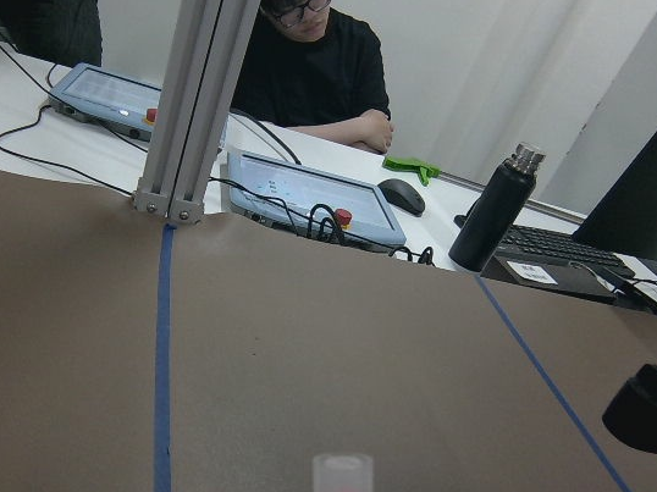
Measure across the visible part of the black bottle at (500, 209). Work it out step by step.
Physical size ~ 6.9 cm
Opposite edges: (480, 196), (515, 219)
Size in pixels = sqrt((515 - 480)**2 + (219 - 196)**2) = 42 px
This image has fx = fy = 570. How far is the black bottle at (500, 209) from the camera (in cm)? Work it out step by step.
Distance = focal length * physical size / size in pixels = 570 * 6.9 / 42 = 93.6 cm
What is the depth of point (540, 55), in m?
2.320
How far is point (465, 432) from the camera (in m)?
0.477
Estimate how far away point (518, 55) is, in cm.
239.4
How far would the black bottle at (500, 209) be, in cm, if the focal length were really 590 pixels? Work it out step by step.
Distance = focal length * physical size / size in pixels = 590 * 6.9 / 42 = 96.9 cm
